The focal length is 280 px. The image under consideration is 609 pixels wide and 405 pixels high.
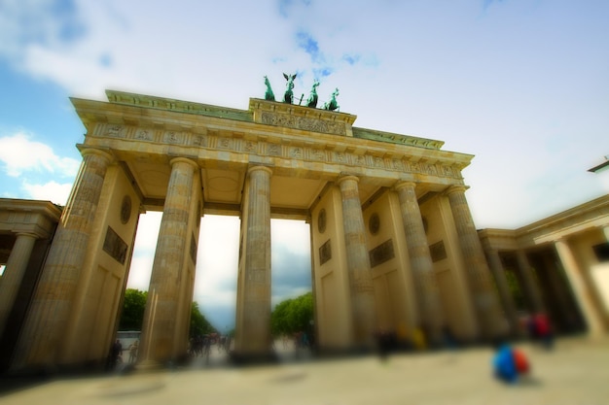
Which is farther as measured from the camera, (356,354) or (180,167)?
(180,167)

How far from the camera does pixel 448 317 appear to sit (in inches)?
667

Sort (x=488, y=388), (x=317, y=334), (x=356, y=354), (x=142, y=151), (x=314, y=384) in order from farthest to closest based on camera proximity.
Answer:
1. (x=317, y=334)
2. (x=142, y=151)
3. (x=356, y=354)
4. (x=314, y=384)
5. (x=488, y=388)

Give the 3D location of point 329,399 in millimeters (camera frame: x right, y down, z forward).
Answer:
(425, 3380, 4836)

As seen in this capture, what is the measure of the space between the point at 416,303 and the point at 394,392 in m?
11.6

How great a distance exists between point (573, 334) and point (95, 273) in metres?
16.5

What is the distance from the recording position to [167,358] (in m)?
10.9

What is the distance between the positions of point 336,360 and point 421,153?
14.2m

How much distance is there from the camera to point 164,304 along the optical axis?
11.5 metres

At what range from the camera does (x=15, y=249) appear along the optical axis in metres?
12.5

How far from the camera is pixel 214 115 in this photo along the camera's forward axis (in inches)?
663

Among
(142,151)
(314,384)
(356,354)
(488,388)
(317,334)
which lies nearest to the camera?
(488,388)

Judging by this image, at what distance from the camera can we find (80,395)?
6379mm

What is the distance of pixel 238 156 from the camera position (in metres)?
15.7

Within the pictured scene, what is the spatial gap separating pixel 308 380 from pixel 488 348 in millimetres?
3899

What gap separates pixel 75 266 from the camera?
11.6 metres

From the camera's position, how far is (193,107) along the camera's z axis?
1670 centimetres

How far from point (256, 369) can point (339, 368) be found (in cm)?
281

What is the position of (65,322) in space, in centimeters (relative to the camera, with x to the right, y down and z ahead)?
(-920, 465, 1088)

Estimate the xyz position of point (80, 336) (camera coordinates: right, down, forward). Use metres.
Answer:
(-9.25, 5.54, 11.66)

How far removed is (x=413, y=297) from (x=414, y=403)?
1256 centimetres

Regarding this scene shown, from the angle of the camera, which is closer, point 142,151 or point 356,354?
point 356,354

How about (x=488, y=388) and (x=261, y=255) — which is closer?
(x=488, y=388)
